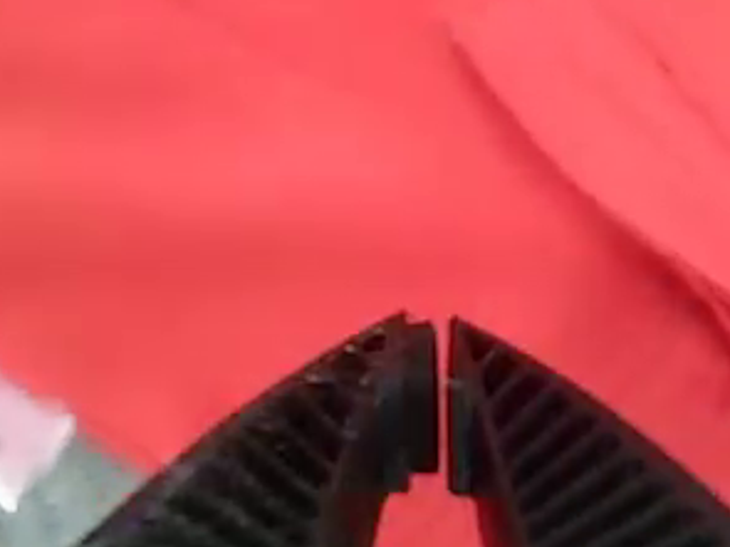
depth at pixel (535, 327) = 17.2 cm.
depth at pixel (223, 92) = 16.6 cm.
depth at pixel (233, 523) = 9.9 cm.
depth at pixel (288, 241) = 17.2 cm.
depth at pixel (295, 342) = 17.9 cm.
